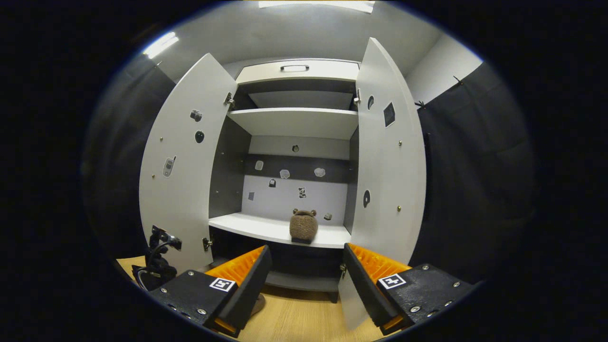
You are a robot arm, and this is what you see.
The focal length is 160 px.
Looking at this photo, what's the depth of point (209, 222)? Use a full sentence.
By my estimate, point (209, 222) is 42.9 cm from the camera.
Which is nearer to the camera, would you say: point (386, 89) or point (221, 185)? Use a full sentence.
Looking at point (386, 89) and point (221, 185), the camera sits closer to point (386, 89).
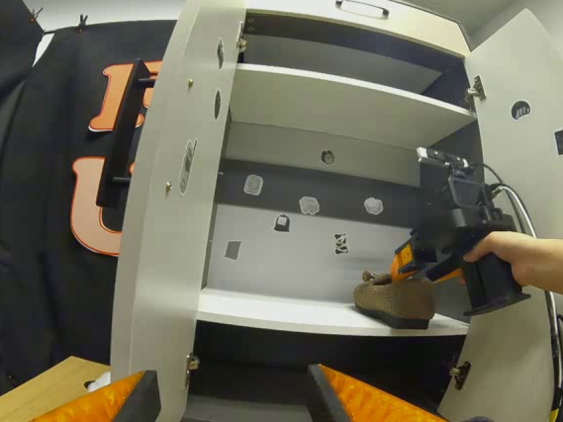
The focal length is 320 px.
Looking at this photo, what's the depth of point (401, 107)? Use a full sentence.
By my estimate, point (401, 107) is 58.3 cm from the camera.
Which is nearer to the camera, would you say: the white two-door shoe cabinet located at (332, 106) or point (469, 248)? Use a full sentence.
Looking at the white two-door shoe cabinet located at (332, 106) and point (469, 248), the camera sits closer to point (469, 248).
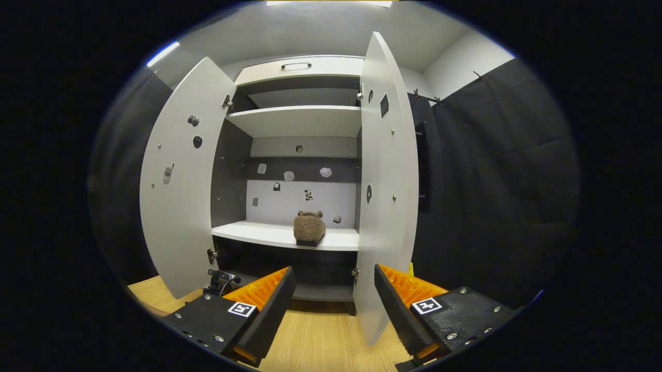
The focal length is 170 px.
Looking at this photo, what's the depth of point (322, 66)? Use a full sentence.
By my estimate, point (322, 66) is 43.2 cm from the camera.
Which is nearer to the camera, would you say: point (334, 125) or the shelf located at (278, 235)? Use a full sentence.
Looking at point (334, 125) and the shelf located at (278, 235), the camera sits closer to the shelf located at (278, 235).
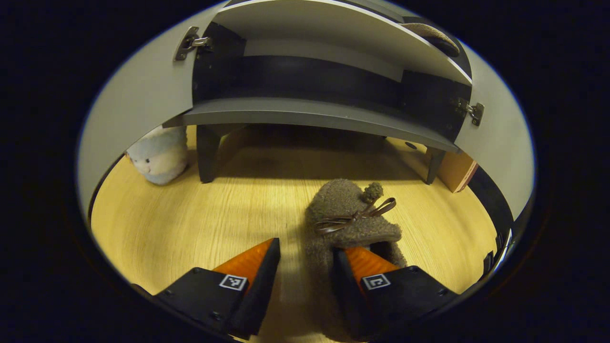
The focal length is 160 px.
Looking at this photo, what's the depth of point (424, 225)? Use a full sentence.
By my estimate, point (424, 225) is 19.5 cm from the camera.
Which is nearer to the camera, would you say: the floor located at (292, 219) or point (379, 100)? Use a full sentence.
Looking at the floor located at (292, 219) and point (379, 100), the camera sits closer to the floor located at (292, 219).
